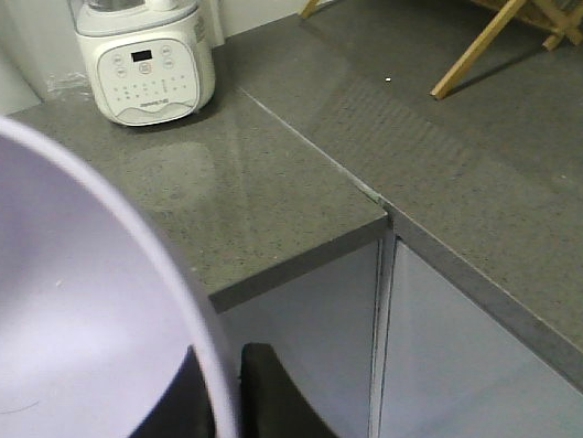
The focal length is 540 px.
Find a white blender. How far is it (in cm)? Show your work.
Pixel: (146, 49)
Edge pixels: (86, 67), (208, 43)
Size in pixels = √((208 - 86)² + (67 - 43)²) = 124 px
Actual size ≈ 19.4 cm
Distance = focal length · actual size / size in pixels = 540 · 19.4 / 124 = 84.5 cm
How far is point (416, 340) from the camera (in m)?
0.786
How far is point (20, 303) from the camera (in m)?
0.157
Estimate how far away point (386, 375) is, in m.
0.933
